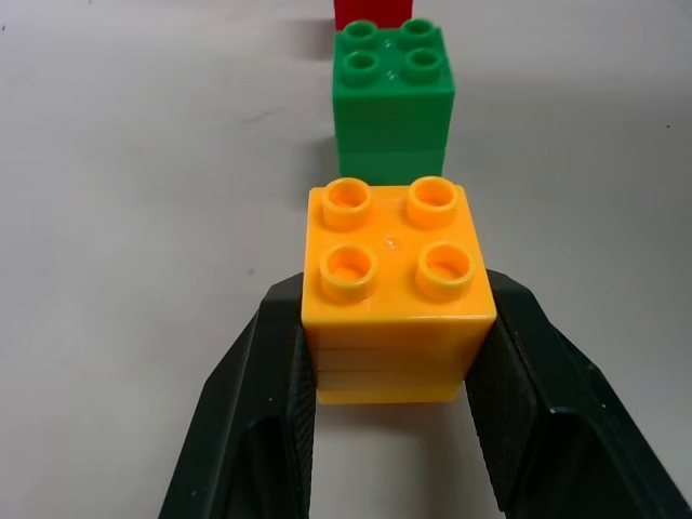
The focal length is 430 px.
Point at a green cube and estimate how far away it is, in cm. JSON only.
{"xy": [391, 102], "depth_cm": 11.4}
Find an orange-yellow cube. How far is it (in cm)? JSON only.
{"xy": [394, 288], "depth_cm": 7.3}
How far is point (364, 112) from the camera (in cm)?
11.6
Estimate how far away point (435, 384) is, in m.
0.089
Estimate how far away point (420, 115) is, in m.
0.117
